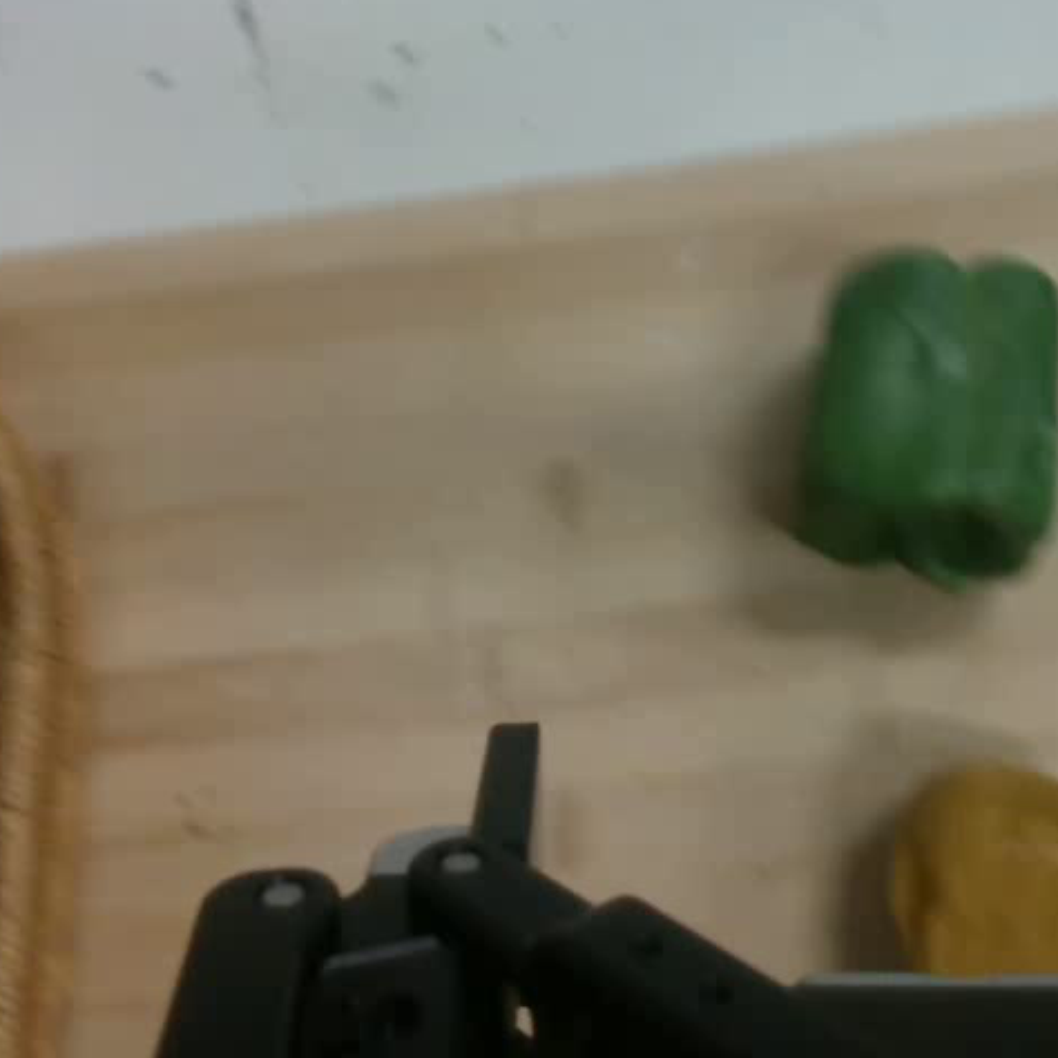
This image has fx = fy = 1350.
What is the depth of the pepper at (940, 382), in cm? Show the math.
Physical span ≈ 8.1 cm
Endpoints: (919, 573), (954, 263)
Apparent span = √((954 - 919)² + (573 - 263)²) = 312 px
Depth = focal length × physical span / apparent span = 1350 × 8.1 / 312 = 35.0 cm
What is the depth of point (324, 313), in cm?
41.4
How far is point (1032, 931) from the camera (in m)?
0.31
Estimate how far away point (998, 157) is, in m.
0.41
